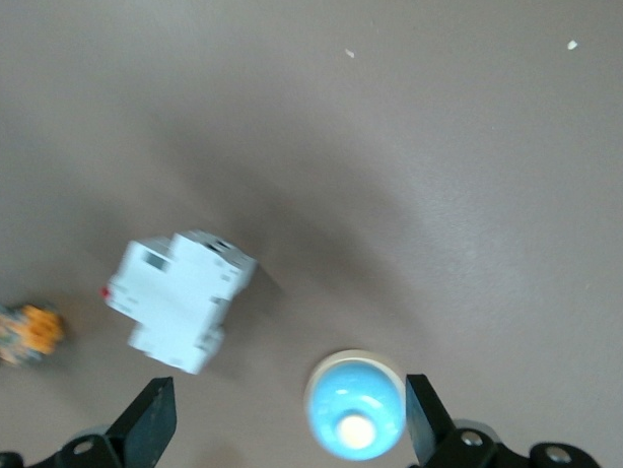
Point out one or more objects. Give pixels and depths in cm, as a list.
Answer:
- bell (354, 405): 22.5 cm

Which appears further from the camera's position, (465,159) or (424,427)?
(465,159)

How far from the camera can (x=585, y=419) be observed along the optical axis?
242 millimetres

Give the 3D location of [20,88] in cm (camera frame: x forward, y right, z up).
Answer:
(26.7, -19.7, 9.8)

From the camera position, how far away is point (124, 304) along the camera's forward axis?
0.775ft

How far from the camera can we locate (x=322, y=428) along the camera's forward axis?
233 mm

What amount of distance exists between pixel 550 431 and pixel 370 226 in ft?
0.57

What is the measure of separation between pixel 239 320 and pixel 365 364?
0.288 feet

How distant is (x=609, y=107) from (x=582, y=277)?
10.1cm

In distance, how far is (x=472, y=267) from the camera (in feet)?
0.79

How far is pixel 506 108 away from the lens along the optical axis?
9.09 inches

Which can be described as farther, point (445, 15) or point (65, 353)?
point (65, 353)

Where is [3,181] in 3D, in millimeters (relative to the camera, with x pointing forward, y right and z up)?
(275, -216, 37)

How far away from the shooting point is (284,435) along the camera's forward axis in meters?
0.27

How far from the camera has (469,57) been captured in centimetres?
23.1

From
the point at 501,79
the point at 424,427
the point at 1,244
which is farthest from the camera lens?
the point at 1,244

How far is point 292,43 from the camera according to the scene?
9.56 inches

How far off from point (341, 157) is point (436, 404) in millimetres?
162
